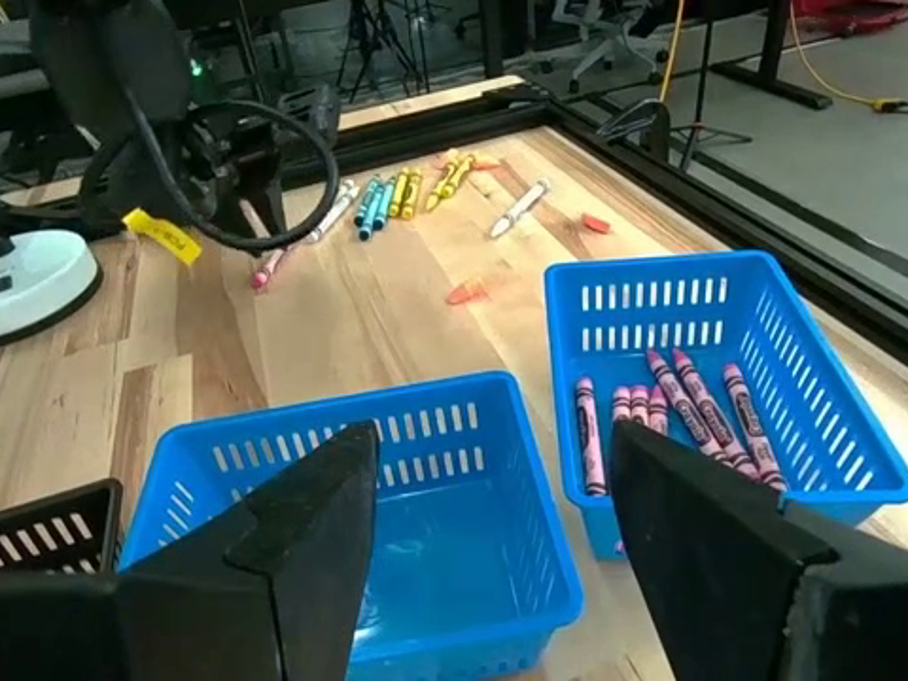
> Should a rope on the pink crayon located at [733, 379] be pulled leftwards to centre it in the frame?
yes
> With respect to the pink crayon located at [733, 379], does a rightward slide of the gripper in the camera image move it away from it or toward it?
toward it
